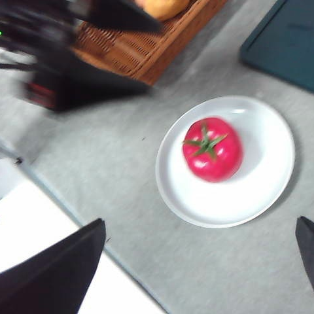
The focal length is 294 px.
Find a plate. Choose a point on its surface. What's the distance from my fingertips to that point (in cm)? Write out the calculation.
Where the fingertips would meet: at (203, 226), depth ≈ 12.3 cm
Plate: at (261, 177), depth ≈ 37.5 cm
Ahead = object depth - fingertip depth = 37.5 - 12.3 = 25.2 cm
Right of the fingertips ≈ 7.6 cm
Down from the fingertips ≈ -0.2 cm
Distance = √(ahead² + right² + down²) = √(25.2² + 7.6² + (-0.2)²) = 26.3 cm
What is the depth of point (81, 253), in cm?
10.1
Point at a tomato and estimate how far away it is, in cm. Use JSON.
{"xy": [212, 149], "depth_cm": 34.3}
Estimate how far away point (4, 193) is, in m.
0.507
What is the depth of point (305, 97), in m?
0.402
